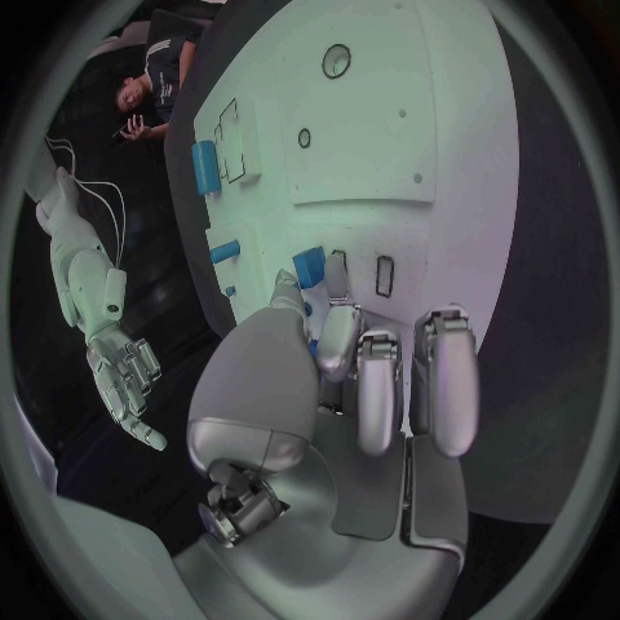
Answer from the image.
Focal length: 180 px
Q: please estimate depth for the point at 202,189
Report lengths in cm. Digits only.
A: 18.6
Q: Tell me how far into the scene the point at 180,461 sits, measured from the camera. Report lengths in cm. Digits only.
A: 44.0
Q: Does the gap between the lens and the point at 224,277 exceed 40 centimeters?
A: No.
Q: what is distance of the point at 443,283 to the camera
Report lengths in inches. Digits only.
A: 3.8
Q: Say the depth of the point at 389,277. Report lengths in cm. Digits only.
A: 11.5
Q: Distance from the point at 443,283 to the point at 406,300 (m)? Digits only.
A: 0.028
